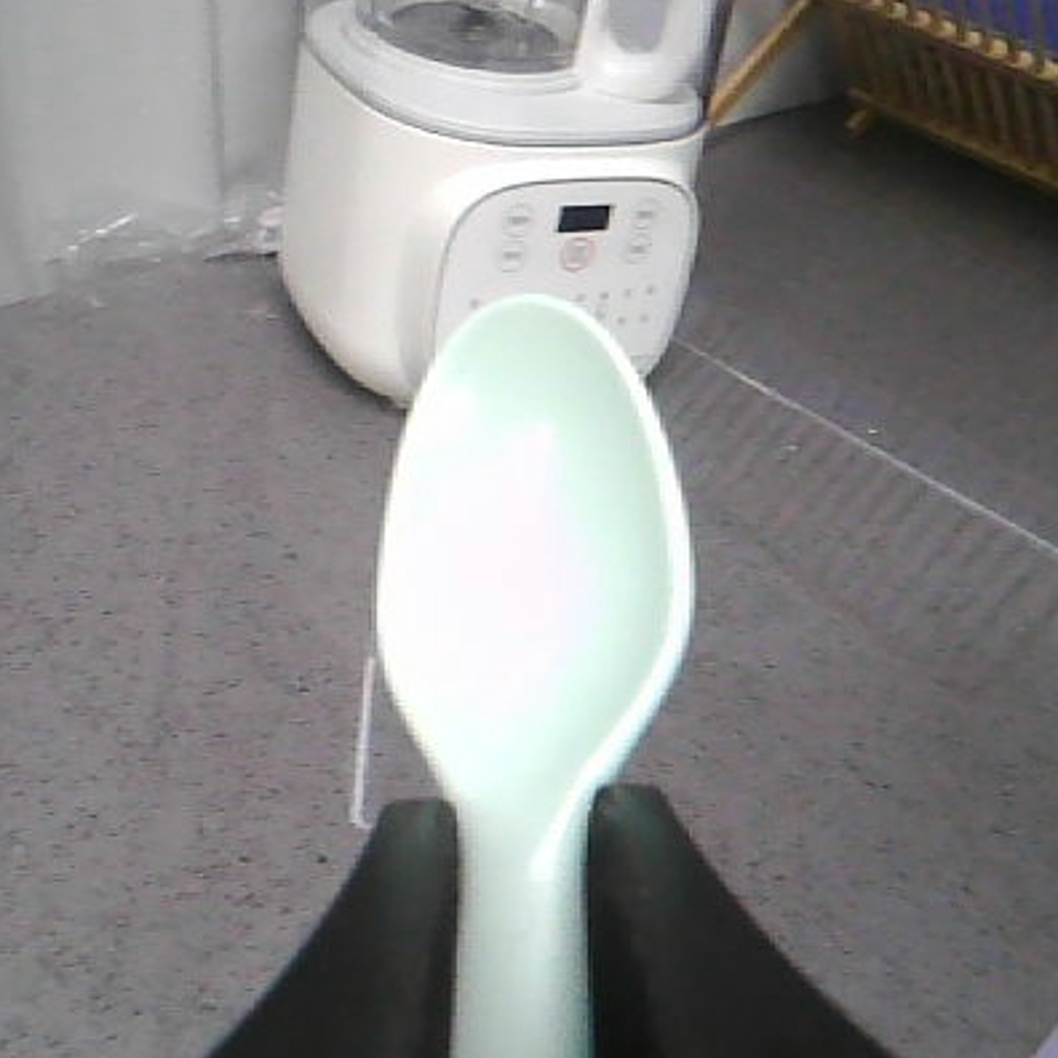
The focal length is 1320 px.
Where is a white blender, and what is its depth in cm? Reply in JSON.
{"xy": [500, 121], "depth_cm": 63.0}
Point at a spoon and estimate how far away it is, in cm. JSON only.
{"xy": [535, 562], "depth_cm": 16.8}
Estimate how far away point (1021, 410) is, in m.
0.847
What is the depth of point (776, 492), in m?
0.723
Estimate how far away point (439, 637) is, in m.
0.159
